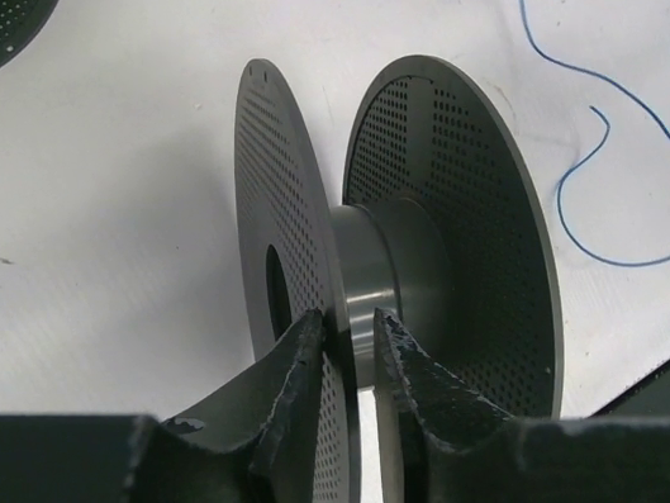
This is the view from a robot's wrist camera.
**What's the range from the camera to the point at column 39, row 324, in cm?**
30.6 cm

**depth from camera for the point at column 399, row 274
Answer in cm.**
19.2 cm

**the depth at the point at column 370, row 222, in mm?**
203 mm

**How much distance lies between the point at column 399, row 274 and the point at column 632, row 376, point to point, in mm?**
298 mm

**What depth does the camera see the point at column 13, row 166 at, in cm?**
30.3 cm

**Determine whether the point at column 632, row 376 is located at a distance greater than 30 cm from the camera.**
Yes

